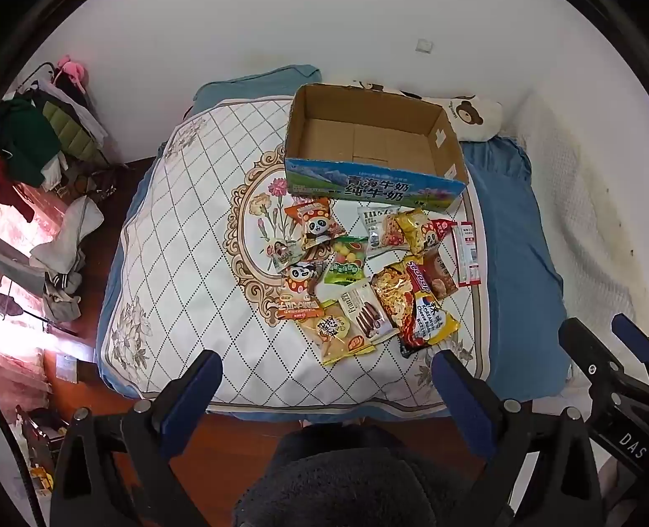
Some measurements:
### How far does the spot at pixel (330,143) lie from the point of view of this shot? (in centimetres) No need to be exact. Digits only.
52

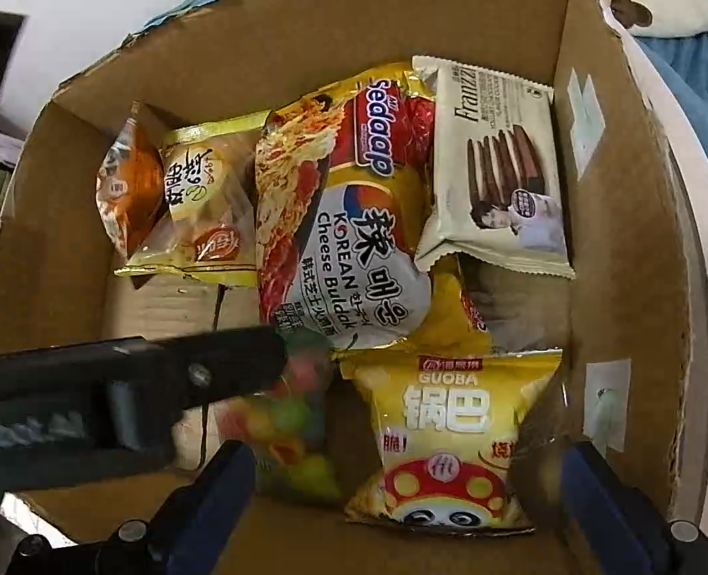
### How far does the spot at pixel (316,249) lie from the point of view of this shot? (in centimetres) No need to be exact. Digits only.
18

